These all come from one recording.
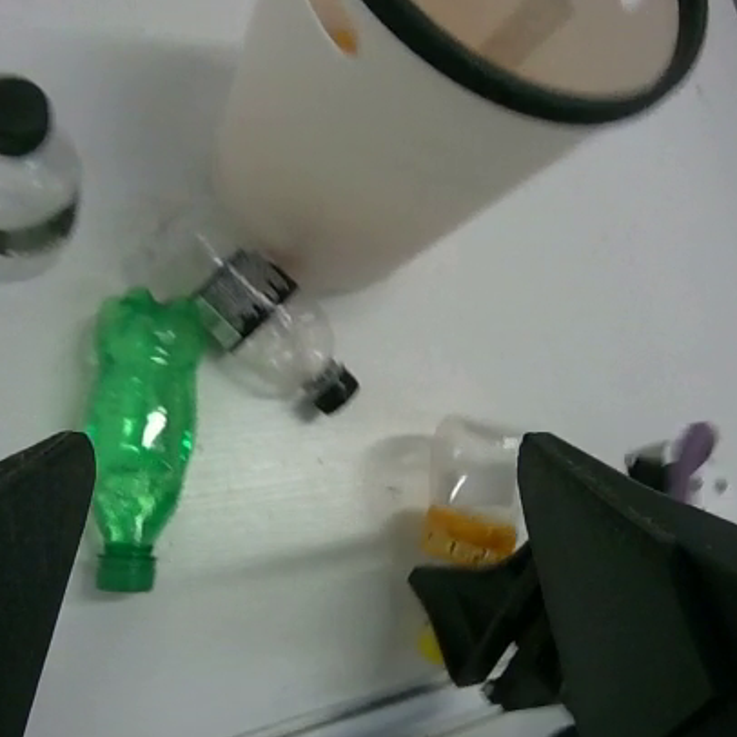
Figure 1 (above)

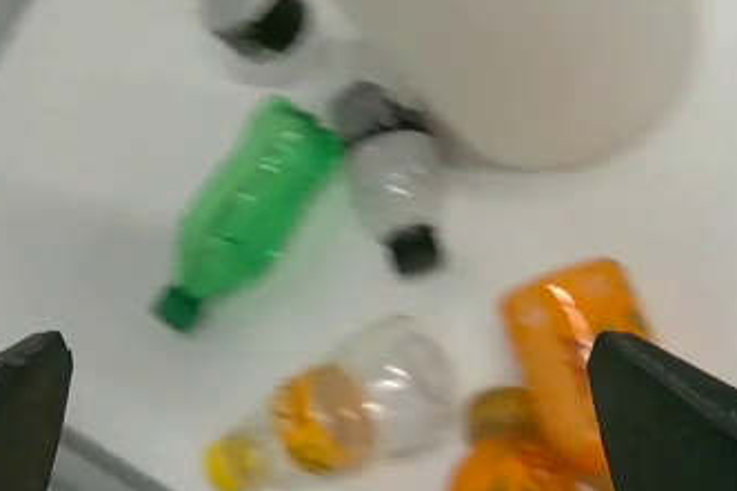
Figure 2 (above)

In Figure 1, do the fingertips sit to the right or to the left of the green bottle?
right
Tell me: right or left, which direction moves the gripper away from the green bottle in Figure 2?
right
